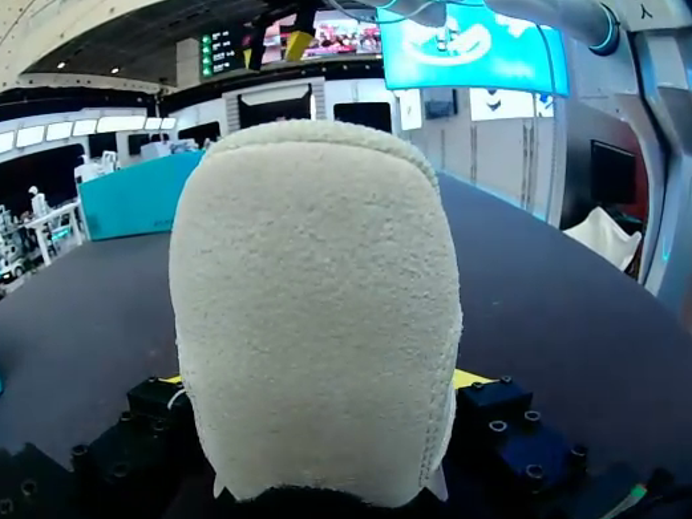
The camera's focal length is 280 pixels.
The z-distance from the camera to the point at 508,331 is 17.1 centimeters.
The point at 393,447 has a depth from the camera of 4.3 centimeters.
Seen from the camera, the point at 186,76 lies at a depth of 471.8 centimeters.
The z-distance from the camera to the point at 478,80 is 111.3 centimeters.
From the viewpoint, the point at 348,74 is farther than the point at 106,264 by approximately 505.6 centimeters.
